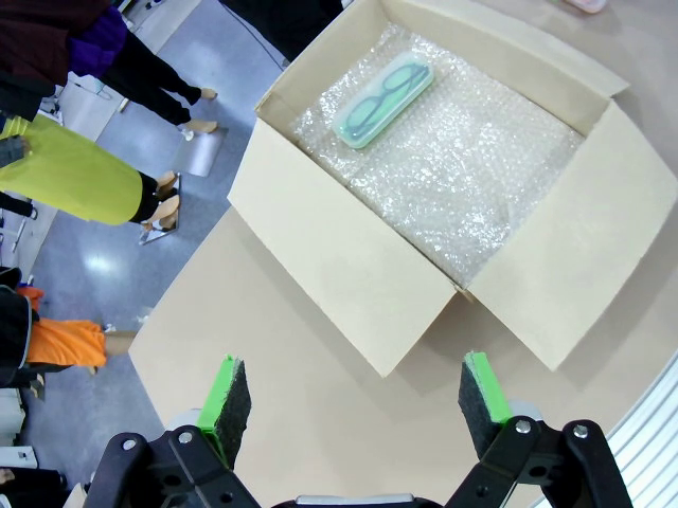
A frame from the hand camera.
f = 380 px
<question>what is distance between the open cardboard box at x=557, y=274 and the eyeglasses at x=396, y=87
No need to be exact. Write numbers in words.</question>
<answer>thirty-two centimetres</answer>
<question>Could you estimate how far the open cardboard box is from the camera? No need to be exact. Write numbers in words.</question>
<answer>thirty centimetres</answer>
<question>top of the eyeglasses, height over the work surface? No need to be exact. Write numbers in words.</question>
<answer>four centimetres</answer>
